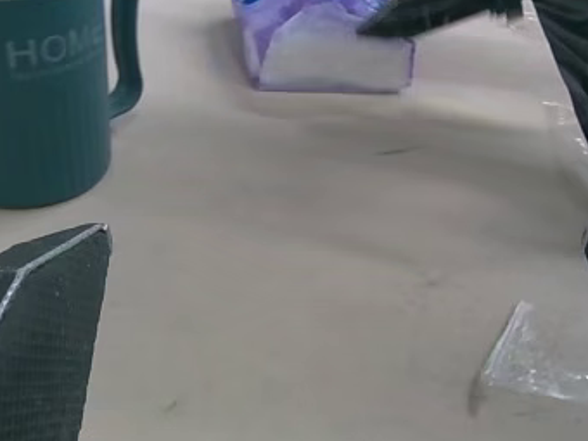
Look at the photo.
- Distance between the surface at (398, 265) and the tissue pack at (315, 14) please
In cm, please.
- Around 16.4 centimetres.
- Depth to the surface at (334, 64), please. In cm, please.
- Around 38.2 centimetres.
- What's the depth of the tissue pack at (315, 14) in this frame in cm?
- Around 36.9 centimetres.
